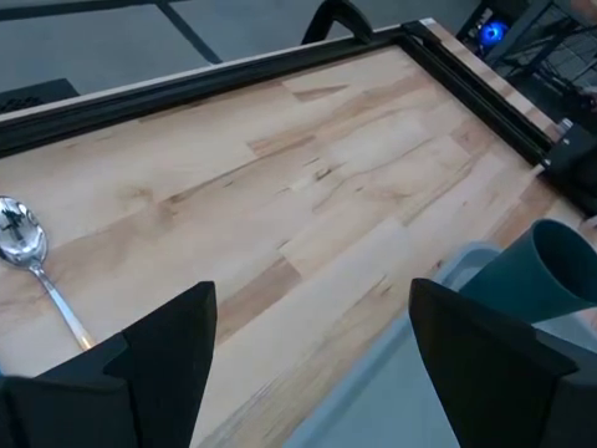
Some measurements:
Distance from camera to the spoon at pixel (23, 249): does it exceed 400 mm? Reply YES or NO.
Answer: NO
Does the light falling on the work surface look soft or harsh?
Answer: Soft
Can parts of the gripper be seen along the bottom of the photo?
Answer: Yes, two dark gripper fingers reach in from the bottom.
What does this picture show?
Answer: A gripper hovers over a wooden tabletop with a metal spoon on the left and a teal cup on a grey tray at the lower right.
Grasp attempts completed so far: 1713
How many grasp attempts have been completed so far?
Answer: So far, 1713 grasp attempts have been completed.
